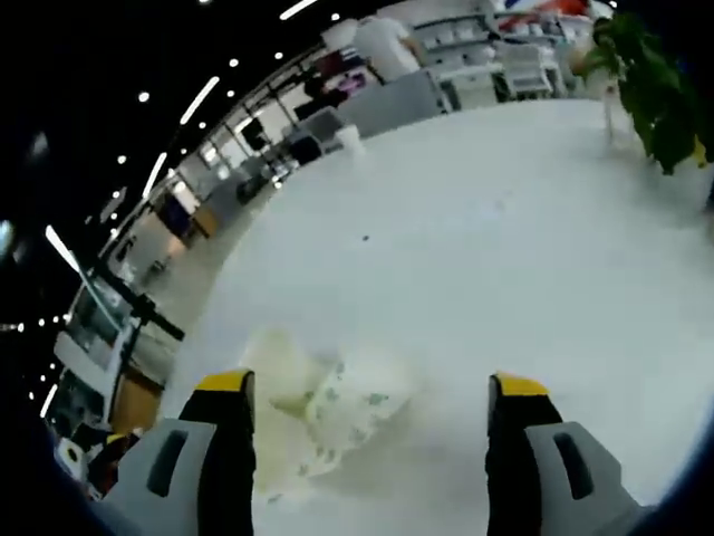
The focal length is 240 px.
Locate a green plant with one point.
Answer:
[653,85]

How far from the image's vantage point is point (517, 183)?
286mm

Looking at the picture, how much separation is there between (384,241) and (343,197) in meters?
0.226

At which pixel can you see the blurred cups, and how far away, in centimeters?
[322, 401], 14.4 centimeters

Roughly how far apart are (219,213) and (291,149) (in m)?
2.077

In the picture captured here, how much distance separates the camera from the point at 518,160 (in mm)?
321

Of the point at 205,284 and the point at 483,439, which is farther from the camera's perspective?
the point at 205,284

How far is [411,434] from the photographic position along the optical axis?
0.155 metres

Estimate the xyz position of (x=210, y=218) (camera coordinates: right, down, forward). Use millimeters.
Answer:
(-3412, -1155, 4180)

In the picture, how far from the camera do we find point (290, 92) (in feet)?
13.147

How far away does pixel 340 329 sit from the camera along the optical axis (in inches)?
10.32

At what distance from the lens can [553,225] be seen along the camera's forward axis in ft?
0.701

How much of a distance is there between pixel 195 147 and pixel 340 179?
18.970 feet

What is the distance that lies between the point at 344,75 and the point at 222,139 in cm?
380.5

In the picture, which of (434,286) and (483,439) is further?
(434,286)

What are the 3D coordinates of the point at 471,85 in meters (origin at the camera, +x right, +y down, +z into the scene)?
(1.014, -1.836, 1.619)

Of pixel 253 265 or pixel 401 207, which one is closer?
pixel 401 207

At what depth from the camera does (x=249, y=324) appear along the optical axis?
0.354m

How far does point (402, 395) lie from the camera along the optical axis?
0.148 metres
